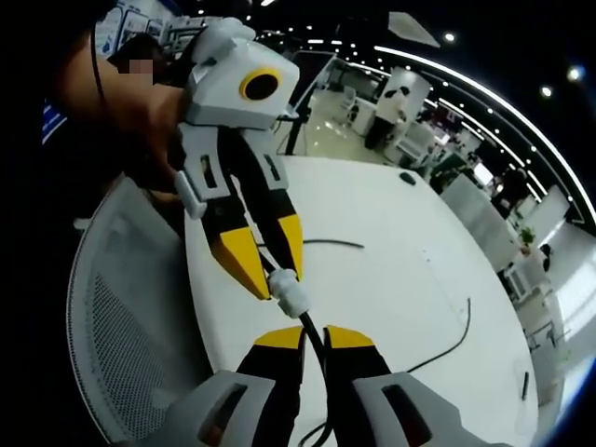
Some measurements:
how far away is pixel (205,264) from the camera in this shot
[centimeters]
around 31.0 centimeters
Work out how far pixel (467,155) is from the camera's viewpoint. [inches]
around 136.6 inches
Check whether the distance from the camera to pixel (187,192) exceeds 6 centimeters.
yes
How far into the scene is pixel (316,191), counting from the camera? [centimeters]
around 55.2 centimeters
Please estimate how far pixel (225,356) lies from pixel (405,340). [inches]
around 13.2 inches
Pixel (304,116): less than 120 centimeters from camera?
yes
